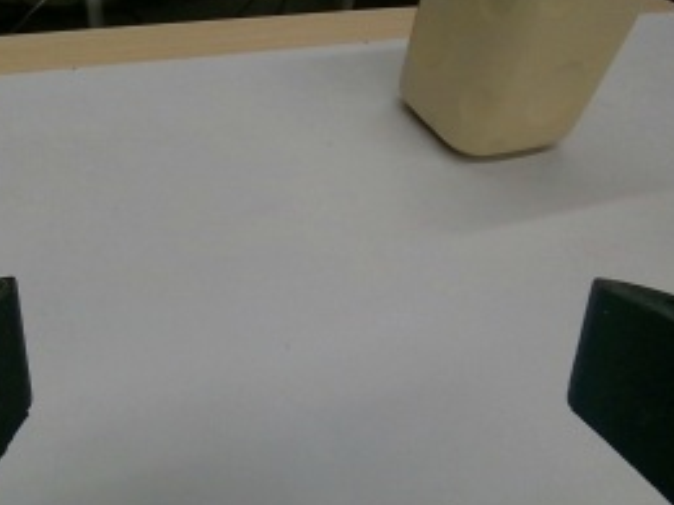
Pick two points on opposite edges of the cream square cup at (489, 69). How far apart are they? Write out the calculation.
Real span ≈ 10.1 cm
Edges: (403, 69), (605, 69)
Span in pixels = 605 - 403 = 202 px
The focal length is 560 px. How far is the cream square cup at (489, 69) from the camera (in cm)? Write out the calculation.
Distance from the camera = focal length * real span / span in pixels = 560 * 10.1 / 202 = 28.0 cm
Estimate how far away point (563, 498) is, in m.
0.182
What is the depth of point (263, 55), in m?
0.367
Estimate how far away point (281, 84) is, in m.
0.345
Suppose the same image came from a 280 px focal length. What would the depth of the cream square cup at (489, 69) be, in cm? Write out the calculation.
Distance from the camera = focal length * real span / span in pixels = 280 * 10.1 / 202 = 14.0 cm
